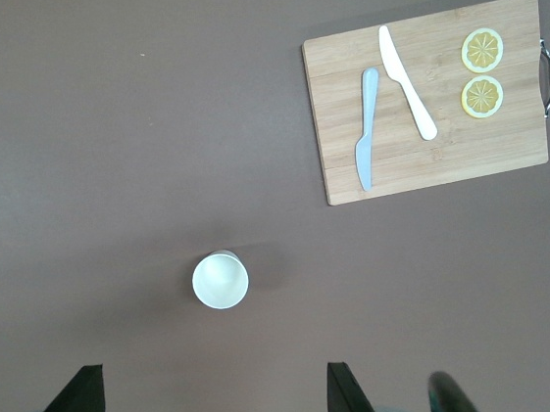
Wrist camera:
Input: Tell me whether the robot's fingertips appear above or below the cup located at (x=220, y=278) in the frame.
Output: Below.
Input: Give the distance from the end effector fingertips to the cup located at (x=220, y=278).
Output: 0.424 meters.
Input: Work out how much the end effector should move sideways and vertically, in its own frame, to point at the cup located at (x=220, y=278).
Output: Left by 0.017 meters, down by 0.062 meters.
